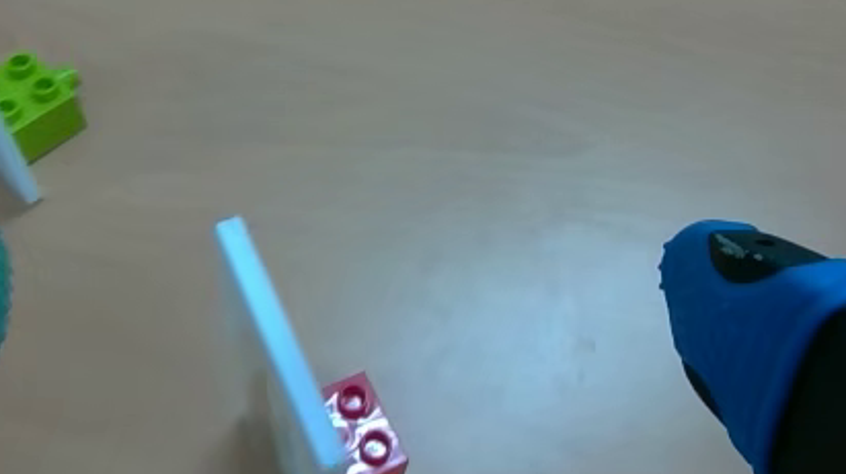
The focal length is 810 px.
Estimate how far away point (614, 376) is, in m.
0.28
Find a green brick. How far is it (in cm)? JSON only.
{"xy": [35, 99], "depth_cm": 30.0}
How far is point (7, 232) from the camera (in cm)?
29.3
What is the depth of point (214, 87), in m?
0.33
